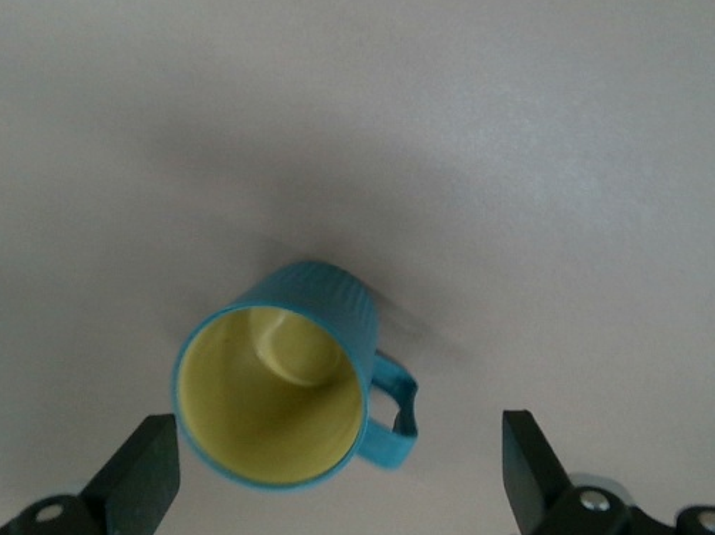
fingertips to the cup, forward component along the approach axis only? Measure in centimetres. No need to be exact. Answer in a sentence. The cup lies ahead of the gripper tips, along the gripper axis, by 15 centimetres.
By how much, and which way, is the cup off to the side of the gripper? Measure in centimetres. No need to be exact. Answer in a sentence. Centering the tool tip on the cup calls for a sideways translation of 4 centimetres to the left.
